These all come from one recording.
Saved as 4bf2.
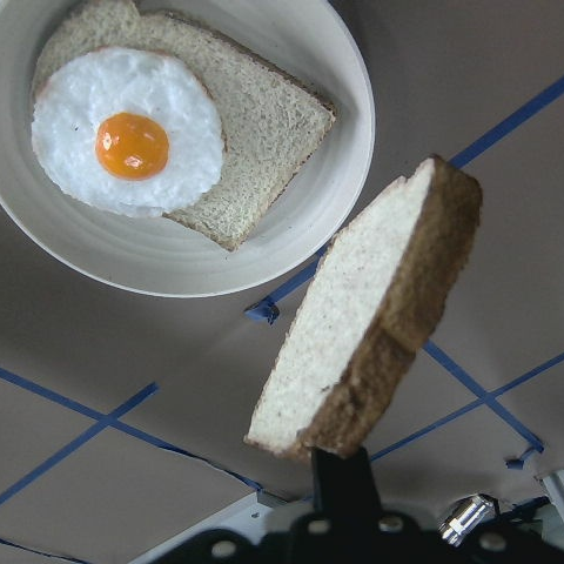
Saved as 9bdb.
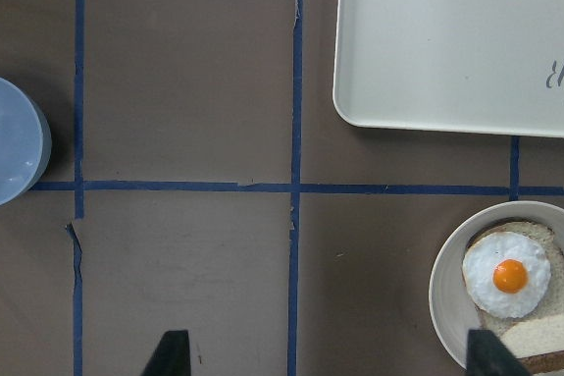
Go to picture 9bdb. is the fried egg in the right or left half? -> right
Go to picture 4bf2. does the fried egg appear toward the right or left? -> left
